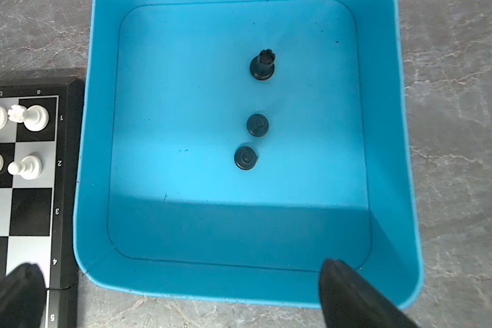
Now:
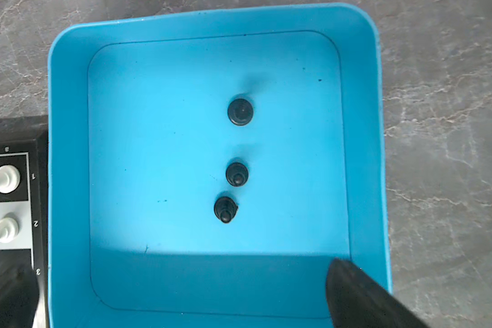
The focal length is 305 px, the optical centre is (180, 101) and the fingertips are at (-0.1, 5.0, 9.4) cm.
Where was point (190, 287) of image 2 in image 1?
[208, 237]
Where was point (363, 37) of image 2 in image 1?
out of view
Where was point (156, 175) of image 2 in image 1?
[179, 125]
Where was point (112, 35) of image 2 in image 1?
out of view
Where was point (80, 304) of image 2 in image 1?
[99, 244]
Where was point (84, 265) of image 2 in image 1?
[103, 212]
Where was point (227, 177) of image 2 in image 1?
[248, 128]
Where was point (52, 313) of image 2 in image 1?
[76, 245]
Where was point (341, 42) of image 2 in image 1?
[358, 3]
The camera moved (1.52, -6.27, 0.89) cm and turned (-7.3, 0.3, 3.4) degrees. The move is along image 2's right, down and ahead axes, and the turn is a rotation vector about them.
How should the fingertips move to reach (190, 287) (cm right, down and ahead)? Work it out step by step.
In image 1: (208, 237)
Lens distortion: small
Corrected for the turn = (208, 237) rotated by (7.3, -0.3, -3.4) degrees = (212, 191)
Shift in y = 191 - 287 = -96 px
Pixels from centre = 191 - 101 = 90 px
Depth = (focal length * move down - pixels from centre * move ahead) / shift = (305 * (-6.27) - 90 * 0.89) / (-96) = (-1912.35 - 80.1) / (-96) = -1992.45 / (-96) = 20.8 cm
Right of the camera ~ 0.7 cm
Down from the camera ~ 11.9 cm
From the fingertips = (right, down, depth) - fingertips = (0.7, 11.9, 20.8) - (-0.1, 5.0, 9.4) = (0.8, 6.9, 11.4) cm
Is that point where the fingertips would close? no
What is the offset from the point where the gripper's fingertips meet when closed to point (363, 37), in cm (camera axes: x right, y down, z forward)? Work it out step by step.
In image 1: out of view, so can't triangulate
Depth ~ 16.4 cm
Right of the camera ~ 9.9 cm
Down from the camera ~ -3.3 cm
From the fingertips = (right, down, depth) - fingertips = (9.9, -3.3, 16.4) - (-0.1, 5.0, 9.4) = (10.0, -8.3, 7.0) cm
Is that point where the fingertips would close? no
